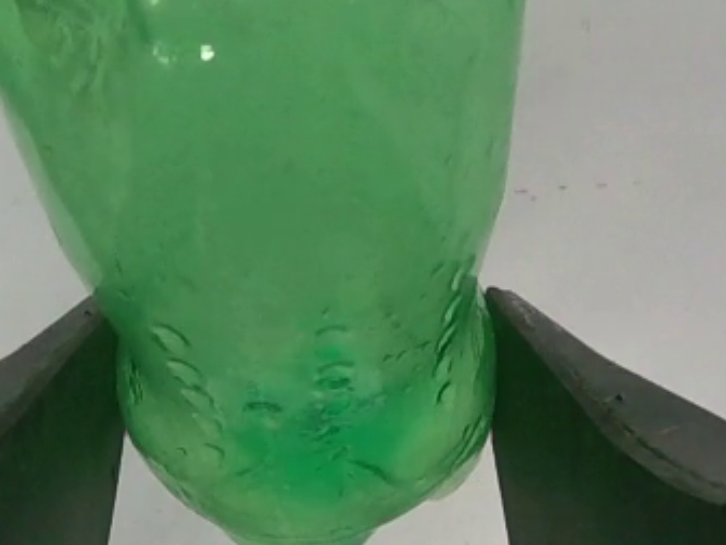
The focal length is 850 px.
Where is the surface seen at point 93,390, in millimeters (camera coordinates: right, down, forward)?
(-37, 16, 117)

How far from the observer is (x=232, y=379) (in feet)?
0.349

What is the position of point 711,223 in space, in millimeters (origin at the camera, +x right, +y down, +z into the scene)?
(127, -18, 314)

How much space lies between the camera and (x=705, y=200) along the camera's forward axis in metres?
0.314

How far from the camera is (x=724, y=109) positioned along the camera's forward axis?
316 millimetres

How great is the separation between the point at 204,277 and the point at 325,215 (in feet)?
0.051

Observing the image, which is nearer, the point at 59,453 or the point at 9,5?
the point at 9,5

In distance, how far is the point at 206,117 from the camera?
0.261 feet

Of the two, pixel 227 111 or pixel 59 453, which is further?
pixel 59 453

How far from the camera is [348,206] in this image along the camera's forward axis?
0.297 feet

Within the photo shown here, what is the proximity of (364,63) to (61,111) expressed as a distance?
0.099 feet

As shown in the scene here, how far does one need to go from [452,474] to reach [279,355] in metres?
0.043

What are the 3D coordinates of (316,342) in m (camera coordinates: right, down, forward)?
(-0.006, 0.008, 0.103)

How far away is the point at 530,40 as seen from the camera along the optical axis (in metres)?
0.291

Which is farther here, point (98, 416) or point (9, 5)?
point (98, 416)

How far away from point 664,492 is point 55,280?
20.6cm

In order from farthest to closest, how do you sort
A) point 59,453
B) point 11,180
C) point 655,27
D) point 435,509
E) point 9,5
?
point 655,27 > point 435,509 > point 11,180 > point 59,453 > point 9,5

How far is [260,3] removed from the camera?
0.074 metres

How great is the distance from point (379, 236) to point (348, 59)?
0.023 meters

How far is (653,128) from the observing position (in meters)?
0.307

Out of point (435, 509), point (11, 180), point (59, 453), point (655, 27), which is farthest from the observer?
point (655, 27)

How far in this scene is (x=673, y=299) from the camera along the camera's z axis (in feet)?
1.014

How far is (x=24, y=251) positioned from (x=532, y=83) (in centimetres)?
17.5
